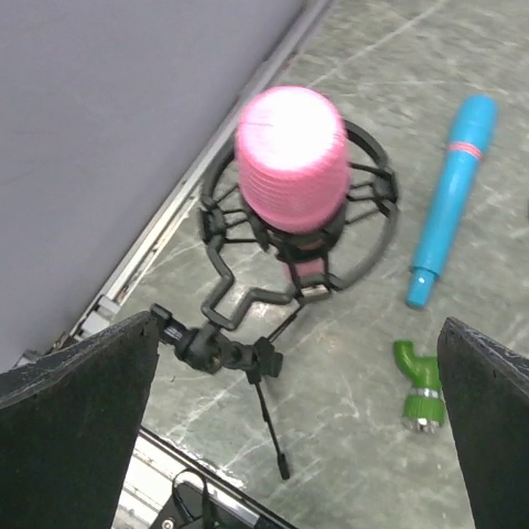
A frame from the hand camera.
[request] To push the blue microphone at pixel 475,118 off the nearer of the photo's left and right edges, which side of it do I poke, left or right?
[reply] left
[request] Which fits the blank to make this false, farther from or closer to: 'the blue microphone at pixel 475,118 is ___ the camera than the pink microphone at pixel 290,140'?
[reply] closer to
[request] Someone who gets it wrong says the blue microphone at pixel 475,118 is on which side of the gripper in the camera view, left or right?
[reply] left
[request] Suppose a depth sensor read the blue microphone at pixel 475,118 as exactly as far away as the pink microphone at pixel 290,140, and the reading for the pink microphone at pixel 290,140 was accurate. Was the reading for the blue microphone at pixel 475,118 too low or too high?
[reply] too low
